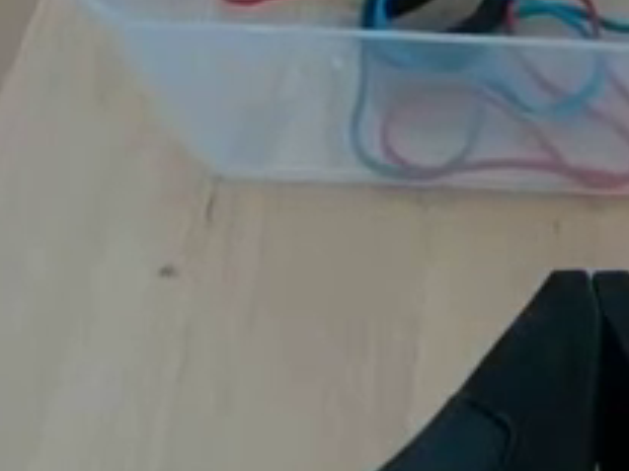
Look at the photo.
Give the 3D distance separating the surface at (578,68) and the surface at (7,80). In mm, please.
185
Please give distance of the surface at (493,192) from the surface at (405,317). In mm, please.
47
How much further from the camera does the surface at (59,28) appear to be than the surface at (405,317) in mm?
55
